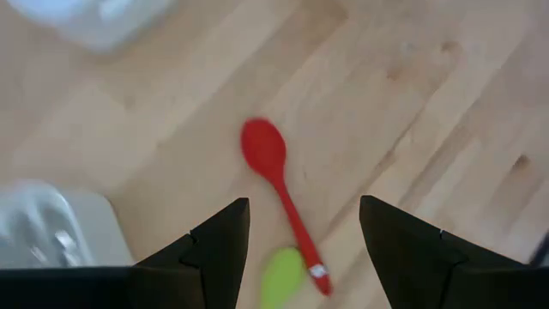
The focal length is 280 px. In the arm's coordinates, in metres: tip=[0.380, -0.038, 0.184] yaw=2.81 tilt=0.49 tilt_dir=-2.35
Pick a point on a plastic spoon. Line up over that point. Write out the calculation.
Plastic spoon: pixel (262, 141)
Spot straight below the gripper: (247, 191)
Error right in the picture ≈ 0.014 m
Error up in the picture ≈ 0.051 m
Picture right, in the arm's axes = (cos(yaw), sin(yaw)) = (cos(2.81), sin(2.81)) = (-0.946, 0.326)
Picture up, in the arm's axes = (-sin(yaw), cos(yaw)) = (-0.326, -0.946)
Move = error right · picture right + error up · picture up = 0.014 · (-0.946, 0.326) + 0.051 · (-0.326, -0.946) = (-0.030, -0.044) m
Goal = tip + move = (0.380, -0.038) + (-0.030, -0.044) = (0.350, -0.082) m
Distance to move = √((-0.030)² + (-0.044)²) = 0.053 m
Lined up before the move (within 0.02 m)? 0.053 ≥ 0.02, so no
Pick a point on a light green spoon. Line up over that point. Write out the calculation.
Light green spoon: pixel (285, 274)
Spot straight below the gripper: (247, 191)
Error right in the picture ≈ 0.038 m
Error up in the picture ≈ -0.086 m
Picture right, in the arm's axes = (cos(yaw), sin(yaw)) = (cos(2.81), sin(2.81)) = (-0.946, 0.326)
Picture up, in the arm's axes = (-sin(yaw), cos(yaw)) = (-0.326, -0.946)
Move = error right · picture right + error up · picture up = 0.038 · (-0.946, 0.326) + (-0.086) · (-0.326, -0.946) = (-0.008, 0.094) m
Goal = tip + move = (0.380, -0.038) + (-0.008, 0.094) = (0.372, 0.056) m
Distance to move = √((-0.008)² + 0.094²) = 0.094 m
Lined up before the move (within 0.02 m)? 0.094 ≥ 0.02, so no
